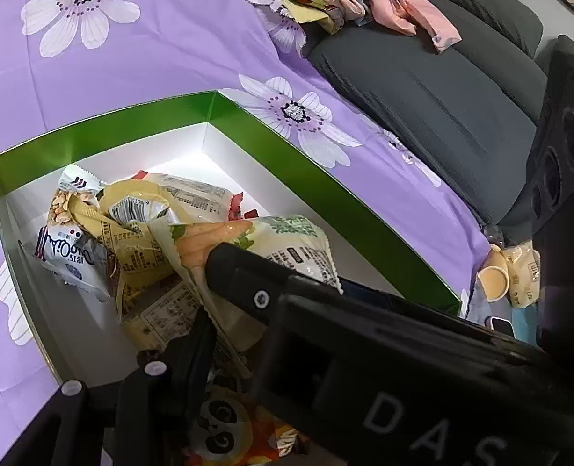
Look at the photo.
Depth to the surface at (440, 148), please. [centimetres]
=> Approximately 58.4 centimetres.
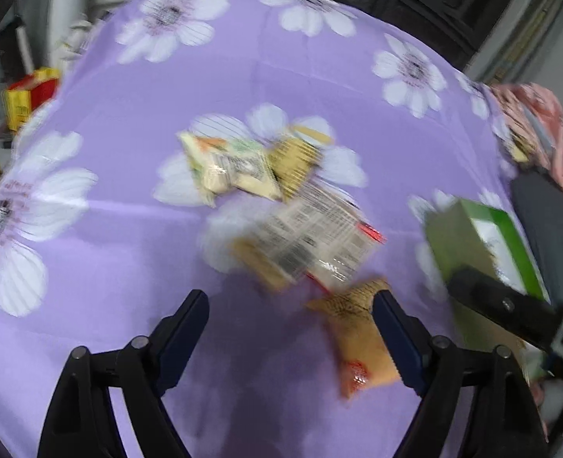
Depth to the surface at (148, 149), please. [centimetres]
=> Approximately 21.5 centimetres.
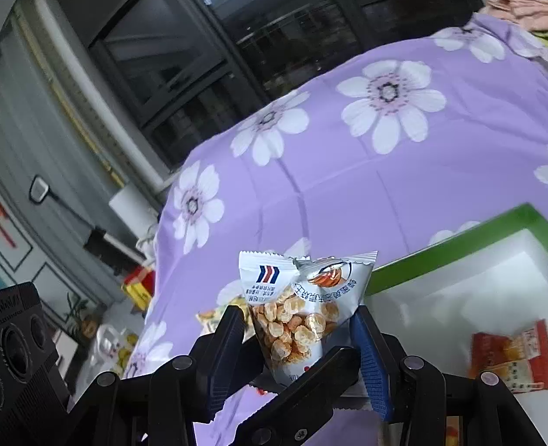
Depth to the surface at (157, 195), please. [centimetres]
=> Approximately 142.7 centimetres.
